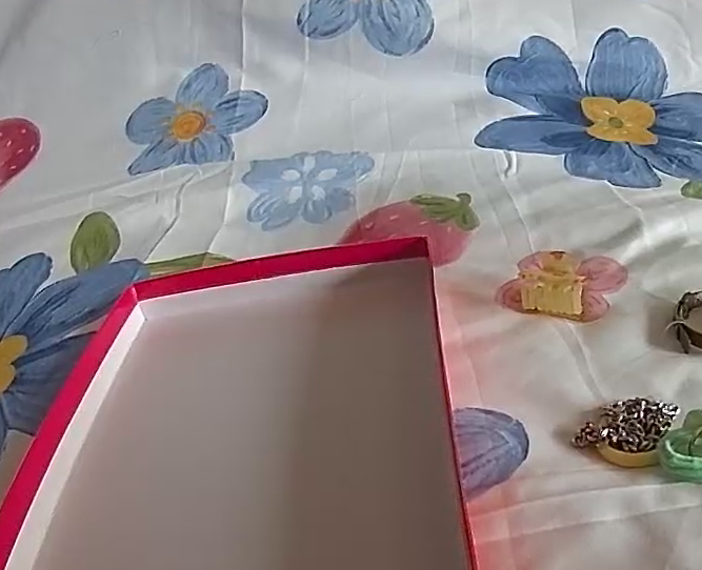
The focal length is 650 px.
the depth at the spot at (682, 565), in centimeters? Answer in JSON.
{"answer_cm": 19.2}

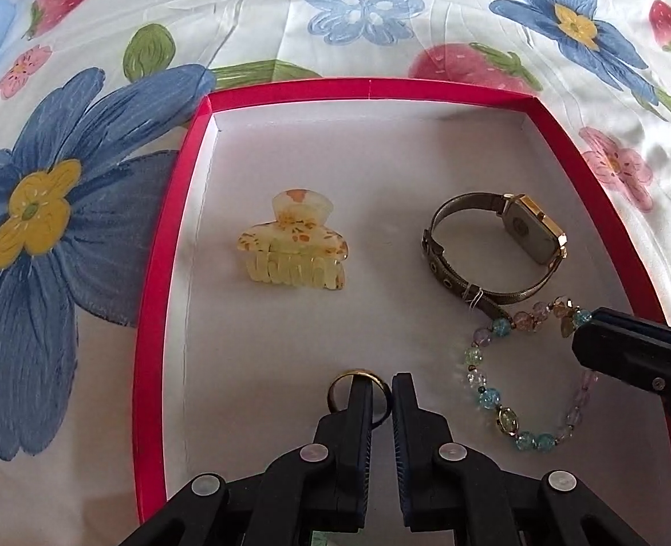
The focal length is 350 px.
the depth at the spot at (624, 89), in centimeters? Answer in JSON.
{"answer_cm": 27.3}

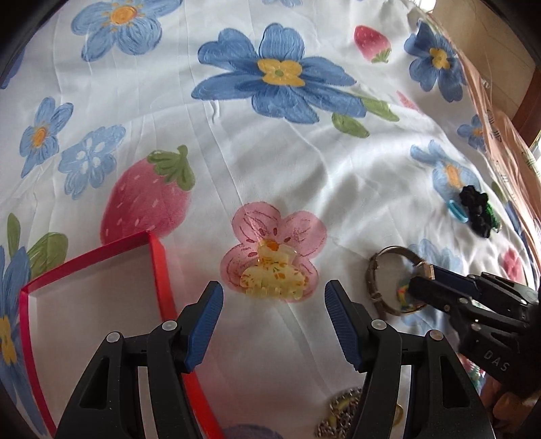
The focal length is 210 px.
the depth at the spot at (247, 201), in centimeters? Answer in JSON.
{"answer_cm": 15.2}

